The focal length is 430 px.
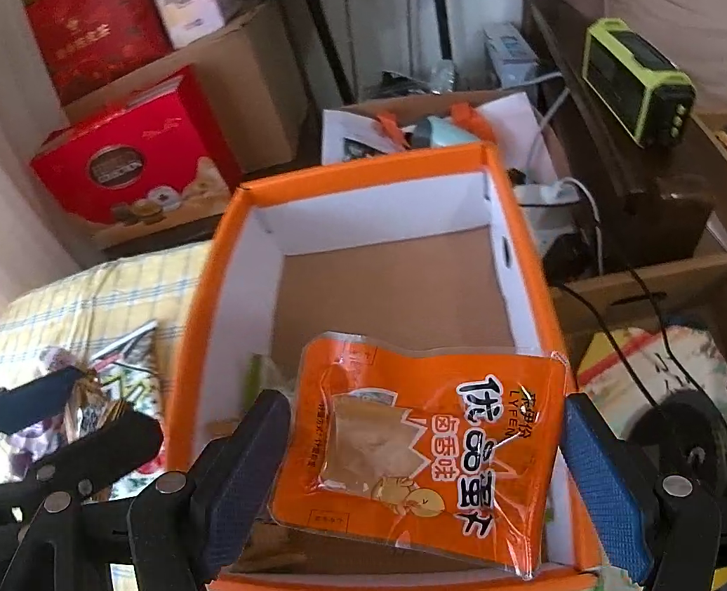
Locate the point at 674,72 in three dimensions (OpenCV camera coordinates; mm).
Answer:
(284, -211, 286)

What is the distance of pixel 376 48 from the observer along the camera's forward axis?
34.26 inches

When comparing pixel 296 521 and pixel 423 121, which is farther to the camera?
pixel 423 121

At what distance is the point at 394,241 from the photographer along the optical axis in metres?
0.32

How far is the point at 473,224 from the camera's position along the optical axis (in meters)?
0.30

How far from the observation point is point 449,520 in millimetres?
98

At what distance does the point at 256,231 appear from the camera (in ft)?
0.97

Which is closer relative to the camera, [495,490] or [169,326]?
[495,490]

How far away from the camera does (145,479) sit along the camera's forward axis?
0.24 m

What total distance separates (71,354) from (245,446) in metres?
0.32

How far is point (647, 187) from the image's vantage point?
0.33 metres

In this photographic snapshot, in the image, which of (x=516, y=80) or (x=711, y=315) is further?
(x=516, y=80)

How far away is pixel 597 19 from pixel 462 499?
81.6 centimetres

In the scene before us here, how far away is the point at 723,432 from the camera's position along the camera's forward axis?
28.6 centimetres

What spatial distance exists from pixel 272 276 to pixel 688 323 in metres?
0.41

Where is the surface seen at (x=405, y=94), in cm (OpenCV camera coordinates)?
(7.6, -40.6, 80.6)

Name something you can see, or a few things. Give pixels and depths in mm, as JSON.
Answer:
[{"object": "orange snack packet", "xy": [427, 439], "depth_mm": 109}]
